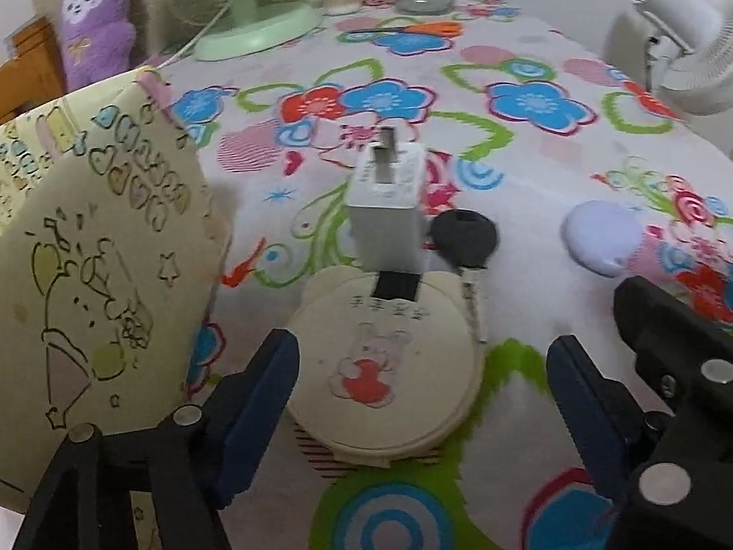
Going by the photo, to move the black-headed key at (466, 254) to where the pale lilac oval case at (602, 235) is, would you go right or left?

right

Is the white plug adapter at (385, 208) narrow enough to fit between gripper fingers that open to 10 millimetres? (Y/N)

N

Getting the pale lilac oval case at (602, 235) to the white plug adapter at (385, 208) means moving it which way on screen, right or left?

left

